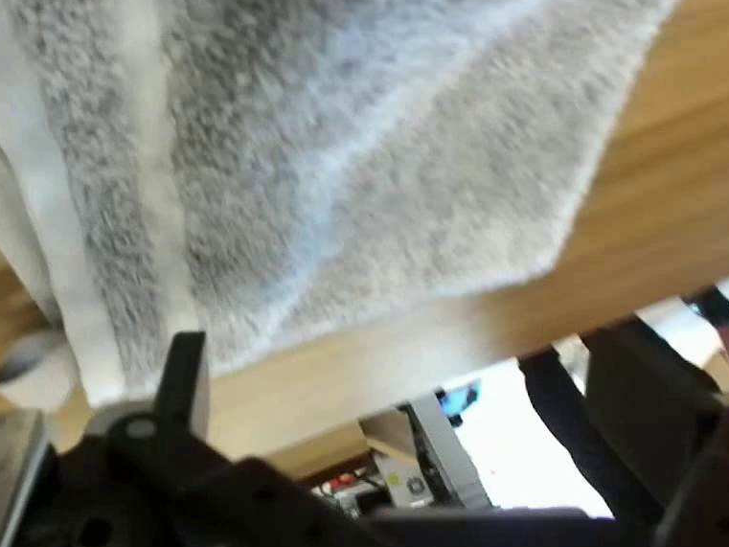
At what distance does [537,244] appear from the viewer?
0.888 feet

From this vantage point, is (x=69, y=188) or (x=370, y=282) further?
(x=370, y=282)

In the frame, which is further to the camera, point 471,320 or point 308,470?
point 308,470

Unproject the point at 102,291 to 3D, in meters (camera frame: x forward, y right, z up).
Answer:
(0.194, -0.075, -0.005)

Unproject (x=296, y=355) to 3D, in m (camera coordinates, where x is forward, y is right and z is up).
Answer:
(0.280, -0.028, -0.033)

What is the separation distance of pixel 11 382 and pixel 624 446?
6.72 inches

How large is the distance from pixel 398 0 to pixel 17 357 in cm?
15.3

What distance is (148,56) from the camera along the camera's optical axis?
0.15 m

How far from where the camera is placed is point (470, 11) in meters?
0.18

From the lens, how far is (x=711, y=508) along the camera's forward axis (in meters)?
0.09

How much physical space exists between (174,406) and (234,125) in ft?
0.27

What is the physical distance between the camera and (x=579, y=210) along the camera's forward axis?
10.65 inches

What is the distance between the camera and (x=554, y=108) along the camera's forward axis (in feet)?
0.71

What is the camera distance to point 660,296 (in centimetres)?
36.8

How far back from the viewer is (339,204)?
0.21m

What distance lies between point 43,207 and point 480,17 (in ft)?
0.39

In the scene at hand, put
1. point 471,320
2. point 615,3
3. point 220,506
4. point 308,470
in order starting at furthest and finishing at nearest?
point 308,470 > point 471,320 > point 615,3 > point 220,506

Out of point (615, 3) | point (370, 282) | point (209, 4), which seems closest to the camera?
point (209, 4)

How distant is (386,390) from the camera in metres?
0.34

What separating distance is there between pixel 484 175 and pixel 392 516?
154mm

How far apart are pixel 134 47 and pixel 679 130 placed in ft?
0.62

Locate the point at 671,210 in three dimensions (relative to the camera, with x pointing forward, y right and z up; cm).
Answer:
(29.9, 12.2, 2.5)
